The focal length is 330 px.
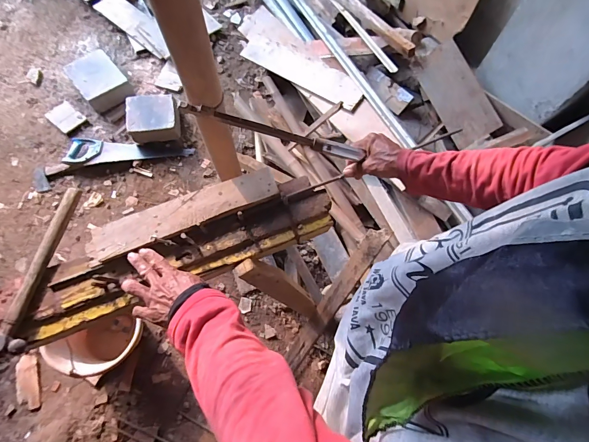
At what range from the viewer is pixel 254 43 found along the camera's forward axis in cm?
173.9

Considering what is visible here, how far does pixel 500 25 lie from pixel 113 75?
74.24 inches

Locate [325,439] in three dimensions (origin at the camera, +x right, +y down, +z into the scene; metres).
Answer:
(0.025, 0.166, 0.260)

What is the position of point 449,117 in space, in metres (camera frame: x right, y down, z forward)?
(0.674, -0.449, 1.377)

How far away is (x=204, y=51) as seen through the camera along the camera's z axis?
0.493 meters

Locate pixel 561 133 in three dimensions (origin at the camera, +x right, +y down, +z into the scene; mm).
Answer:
(1013, -333, 1179)

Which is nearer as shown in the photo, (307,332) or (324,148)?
(324,148)

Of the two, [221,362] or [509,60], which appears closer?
[221,362]

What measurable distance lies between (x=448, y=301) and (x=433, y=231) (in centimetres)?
126.5

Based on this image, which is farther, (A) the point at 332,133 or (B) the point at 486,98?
(A) the point at 332,133

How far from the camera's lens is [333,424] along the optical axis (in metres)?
0.421

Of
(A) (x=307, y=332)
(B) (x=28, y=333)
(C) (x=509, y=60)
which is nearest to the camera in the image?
(B) (x=28, y=333)

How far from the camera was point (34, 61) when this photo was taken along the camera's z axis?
1.934 m

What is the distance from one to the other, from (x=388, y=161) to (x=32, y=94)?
2091 mm

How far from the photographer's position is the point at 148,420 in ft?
4.219

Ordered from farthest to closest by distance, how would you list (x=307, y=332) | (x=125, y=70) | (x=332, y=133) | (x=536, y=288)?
(x=125, y=70) > (x=332, y=133) > (x=307, y=332) > (x=536, y=288)

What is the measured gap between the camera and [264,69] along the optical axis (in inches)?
69.52

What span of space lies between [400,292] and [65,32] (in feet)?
8.267

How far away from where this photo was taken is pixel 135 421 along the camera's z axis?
1.274 m

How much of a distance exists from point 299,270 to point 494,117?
3.332 feet

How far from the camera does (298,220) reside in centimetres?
62.1

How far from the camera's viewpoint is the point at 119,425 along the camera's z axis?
1250 millimetres

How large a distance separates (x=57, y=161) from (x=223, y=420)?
1788 millimetres
